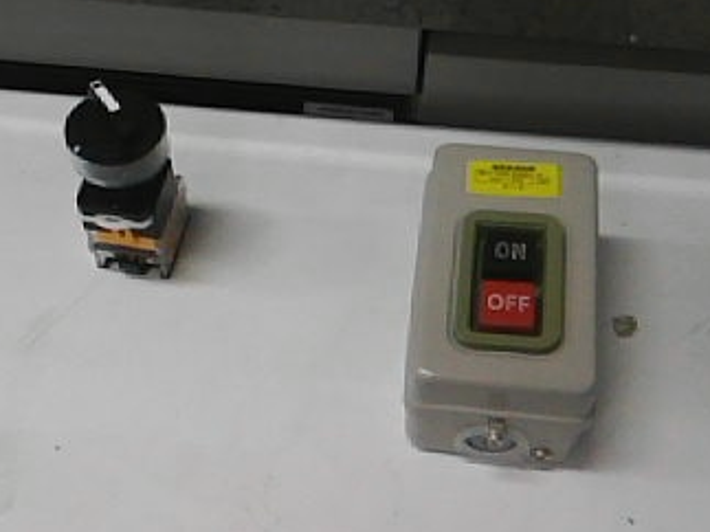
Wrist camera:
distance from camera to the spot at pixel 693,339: 40 cm
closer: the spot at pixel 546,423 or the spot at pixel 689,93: The spot at pixel 546,423
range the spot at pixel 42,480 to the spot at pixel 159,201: 10 cm
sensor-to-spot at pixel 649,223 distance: 43 cm
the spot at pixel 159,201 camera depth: 38 cm
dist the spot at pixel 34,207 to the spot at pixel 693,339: 26 cm
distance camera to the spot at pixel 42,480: 36 cm
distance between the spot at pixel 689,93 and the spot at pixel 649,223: 5 cm
